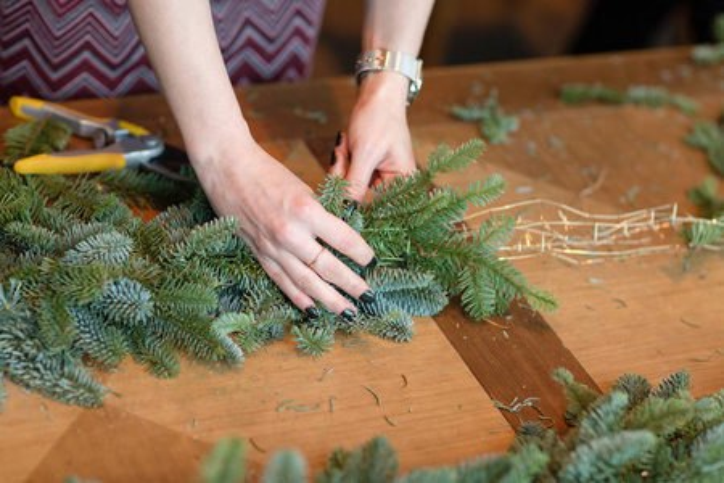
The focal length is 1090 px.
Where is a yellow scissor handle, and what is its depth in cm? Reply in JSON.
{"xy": [66, 115], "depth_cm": 104.8}
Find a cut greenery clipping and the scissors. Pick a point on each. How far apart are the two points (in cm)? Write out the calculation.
Cut greenery clipping: at (626, 97), depth ≈ 128.7 cm
Scissors: at (105, 144), depth ≈ 103.8 cm
Offset in the image plane ≈ 56.1 cm
Depth offset = 128.7 − 103.8 = 24.9 cm
Total distance = √(offset in the image plane² + depth offset²) = √(56.1² + 24.9²) = 61.4 cm
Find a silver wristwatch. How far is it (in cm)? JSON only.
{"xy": [391, 65], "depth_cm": 105.6}
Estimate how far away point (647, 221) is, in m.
1.101
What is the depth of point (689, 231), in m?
1.076
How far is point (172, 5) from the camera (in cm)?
89.0
